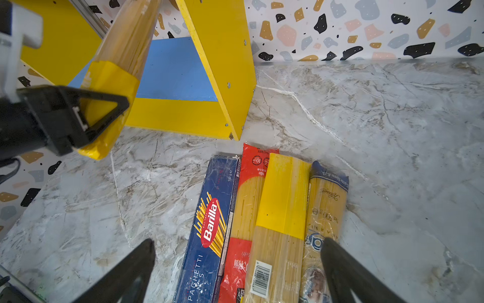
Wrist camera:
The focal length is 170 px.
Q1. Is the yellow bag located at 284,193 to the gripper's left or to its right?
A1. right

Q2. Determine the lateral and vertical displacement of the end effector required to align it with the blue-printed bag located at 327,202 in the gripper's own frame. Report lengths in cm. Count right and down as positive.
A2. (+15.3, +11.8)

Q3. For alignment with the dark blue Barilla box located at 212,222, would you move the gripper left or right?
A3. left

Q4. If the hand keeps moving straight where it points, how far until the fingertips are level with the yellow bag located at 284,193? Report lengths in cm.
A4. 17.9

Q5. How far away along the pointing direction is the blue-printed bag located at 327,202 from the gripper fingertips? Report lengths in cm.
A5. 15.7

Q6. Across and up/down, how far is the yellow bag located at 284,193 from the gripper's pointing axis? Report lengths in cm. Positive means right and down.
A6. (+8.6, +11.8)

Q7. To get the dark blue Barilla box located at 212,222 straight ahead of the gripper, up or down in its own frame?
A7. down

